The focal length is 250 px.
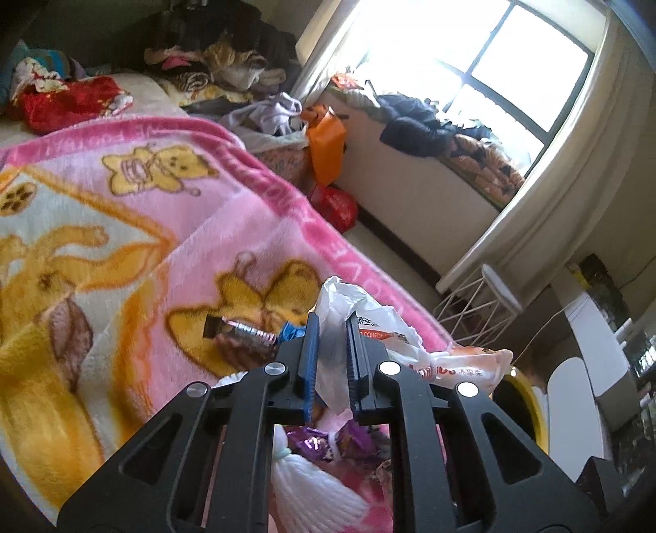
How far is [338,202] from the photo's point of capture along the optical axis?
146.4 cm

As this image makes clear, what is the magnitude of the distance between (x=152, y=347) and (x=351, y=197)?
1.54 meters

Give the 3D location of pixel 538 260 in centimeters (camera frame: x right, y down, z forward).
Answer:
(114.5, -0.6, 101.4)

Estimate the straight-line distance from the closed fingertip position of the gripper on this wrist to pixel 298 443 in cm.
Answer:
10.4

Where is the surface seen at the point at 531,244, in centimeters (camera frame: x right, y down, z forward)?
(108.6, -8.7, 102.4)

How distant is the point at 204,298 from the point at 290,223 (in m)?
0.17

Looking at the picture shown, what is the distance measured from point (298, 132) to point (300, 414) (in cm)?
139.9

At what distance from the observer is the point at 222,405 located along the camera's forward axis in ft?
0.20

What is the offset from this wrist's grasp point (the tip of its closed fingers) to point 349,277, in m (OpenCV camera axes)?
(0.031, -0.012, 0.221)

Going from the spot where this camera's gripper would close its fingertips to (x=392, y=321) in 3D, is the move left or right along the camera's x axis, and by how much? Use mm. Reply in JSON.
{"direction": "right", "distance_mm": 33}

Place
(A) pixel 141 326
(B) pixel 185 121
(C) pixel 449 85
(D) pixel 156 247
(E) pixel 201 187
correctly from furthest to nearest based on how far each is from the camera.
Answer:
(C) pixel 449 85
(B) pixel 185 121
(E) pixel 201 187
(D) pixel 156 247
(A) pixel 141 326

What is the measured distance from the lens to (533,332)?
110.3 cm

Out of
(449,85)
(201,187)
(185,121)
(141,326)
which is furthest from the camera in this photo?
(449,85)

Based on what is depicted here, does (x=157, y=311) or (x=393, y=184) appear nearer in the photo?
(x=157, y=311)

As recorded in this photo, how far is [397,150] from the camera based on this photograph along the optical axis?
1380 millimetres

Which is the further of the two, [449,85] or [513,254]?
[449,85]

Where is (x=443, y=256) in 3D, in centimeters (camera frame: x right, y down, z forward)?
(71.2, -3.2, 143.6)

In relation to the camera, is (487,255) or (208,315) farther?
(487,255)

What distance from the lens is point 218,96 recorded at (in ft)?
3.80

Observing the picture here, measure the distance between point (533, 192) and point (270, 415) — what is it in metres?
1.31

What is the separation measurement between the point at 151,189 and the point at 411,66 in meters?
2.36

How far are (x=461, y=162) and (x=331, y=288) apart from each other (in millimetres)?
1405

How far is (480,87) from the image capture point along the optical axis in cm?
142.3

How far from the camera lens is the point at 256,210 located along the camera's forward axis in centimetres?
35.5

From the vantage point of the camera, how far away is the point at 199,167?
1.277ft

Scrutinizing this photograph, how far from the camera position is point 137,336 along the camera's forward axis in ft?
0.50

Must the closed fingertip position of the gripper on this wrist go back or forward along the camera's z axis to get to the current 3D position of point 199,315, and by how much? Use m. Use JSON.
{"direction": "forward", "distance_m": 0.079}
